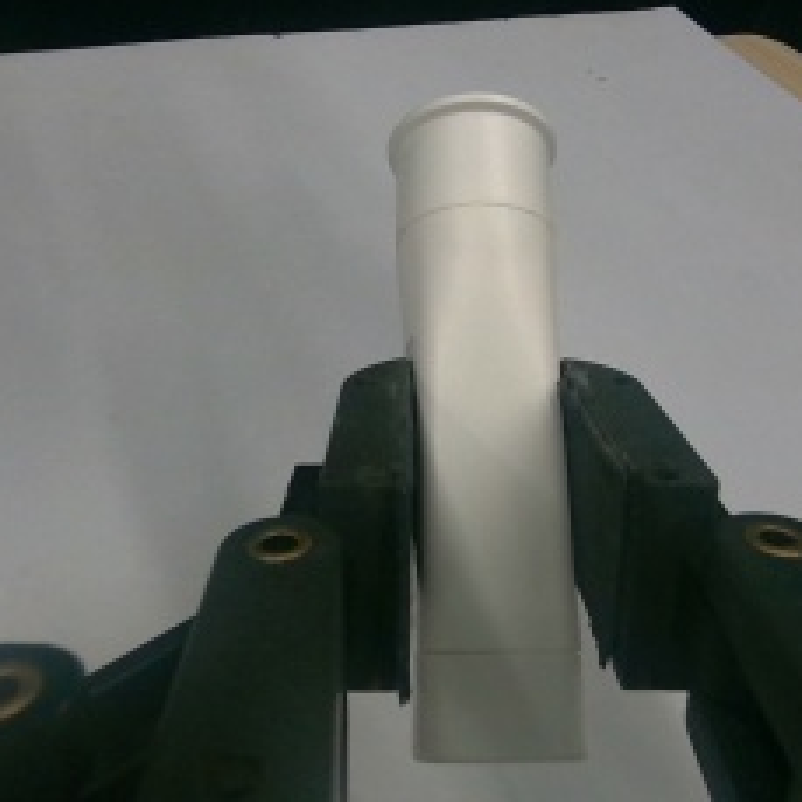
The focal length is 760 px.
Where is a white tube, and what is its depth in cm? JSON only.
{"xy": [474, 397], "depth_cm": 8.2}
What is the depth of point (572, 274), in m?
0.266
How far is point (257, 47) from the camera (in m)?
0.335
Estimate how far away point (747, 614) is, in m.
0.059
